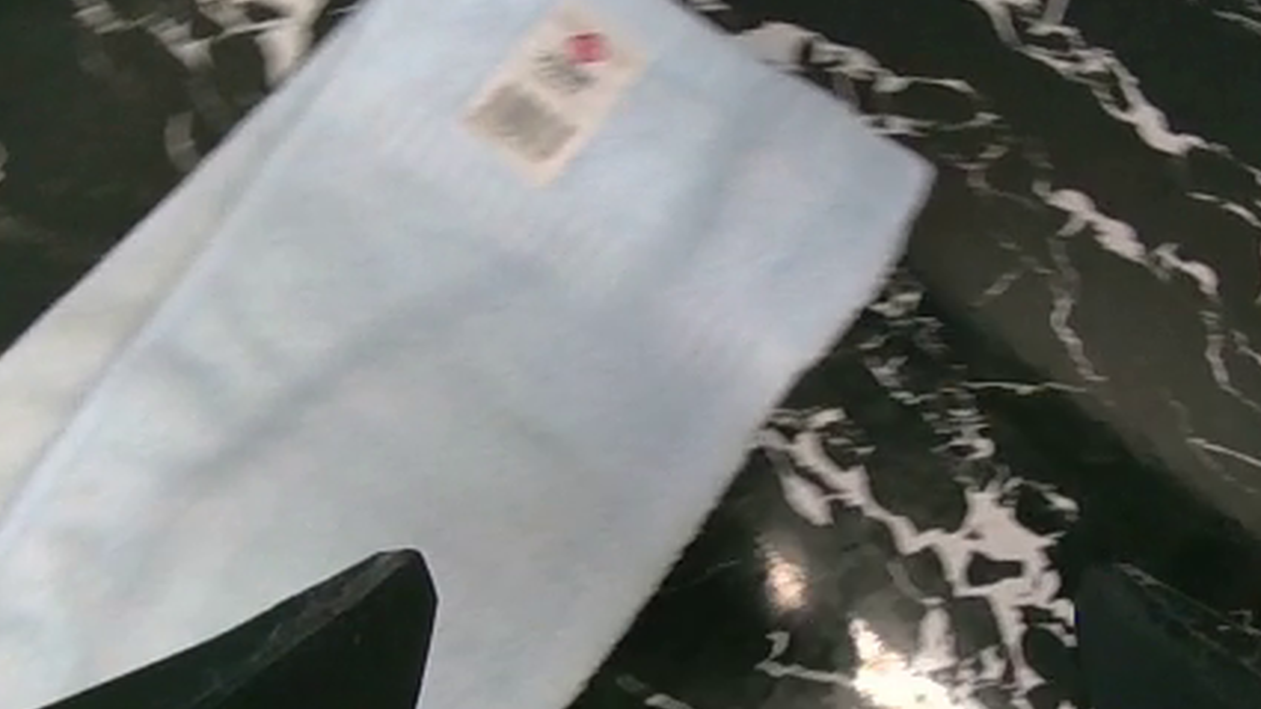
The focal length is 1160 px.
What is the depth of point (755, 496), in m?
0.320
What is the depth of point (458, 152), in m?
0.317
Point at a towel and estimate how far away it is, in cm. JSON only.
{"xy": [479, 307], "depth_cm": 31.5}
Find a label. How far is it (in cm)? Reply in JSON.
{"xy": [565, 78], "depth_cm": 31.9}
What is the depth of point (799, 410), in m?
0.322
